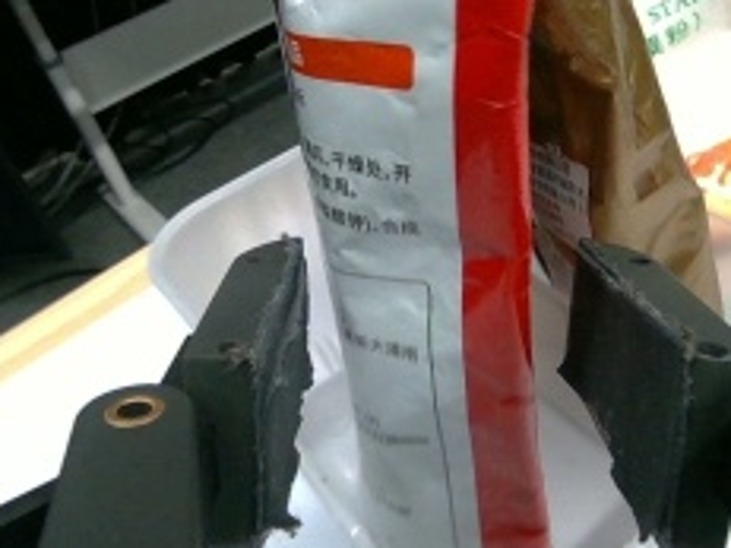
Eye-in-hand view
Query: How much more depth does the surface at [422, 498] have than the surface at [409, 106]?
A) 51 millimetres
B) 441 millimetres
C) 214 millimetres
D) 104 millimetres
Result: A) 51 millimetres
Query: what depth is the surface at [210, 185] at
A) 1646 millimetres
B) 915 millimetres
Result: A) 1646 millimetres
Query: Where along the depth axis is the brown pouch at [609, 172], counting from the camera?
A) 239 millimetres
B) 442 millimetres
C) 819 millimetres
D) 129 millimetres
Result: D) 129 millimetres
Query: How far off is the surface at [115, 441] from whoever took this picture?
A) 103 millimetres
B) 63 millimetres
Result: B) 63 millimetres
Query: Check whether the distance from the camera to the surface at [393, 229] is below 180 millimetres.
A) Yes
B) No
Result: A) Yes
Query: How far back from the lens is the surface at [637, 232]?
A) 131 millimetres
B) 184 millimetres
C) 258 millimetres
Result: A) 131 millimetres
